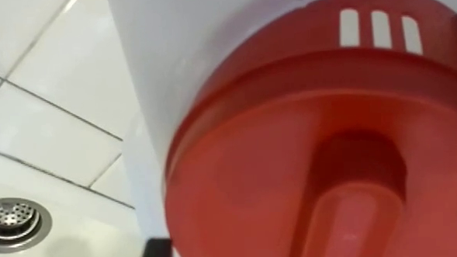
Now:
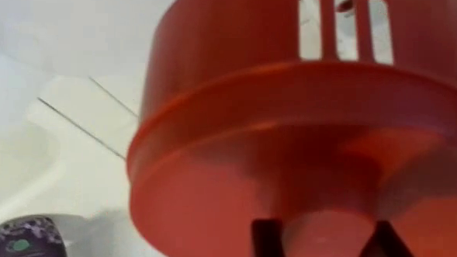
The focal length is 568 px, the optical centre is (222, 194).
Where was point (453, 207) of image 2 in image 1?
moved
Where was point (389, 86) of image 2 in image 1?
moved
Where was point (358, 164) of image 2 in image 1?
moved
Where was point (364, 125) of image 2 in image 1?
moved
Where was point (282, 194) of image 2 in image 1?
moved
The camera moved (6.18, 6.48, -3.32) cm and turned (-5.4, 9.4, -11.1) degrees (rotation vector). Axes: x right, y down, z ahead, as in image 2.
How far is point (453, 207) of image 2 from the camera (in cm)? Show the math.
In image 1: it moved, so can't triangulate
Depth ≈ 16.9 cm
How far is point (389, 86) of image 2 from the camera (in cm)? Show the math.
In image 1: it moved, so can't triangulate
Depth ≈ 14.0 cm
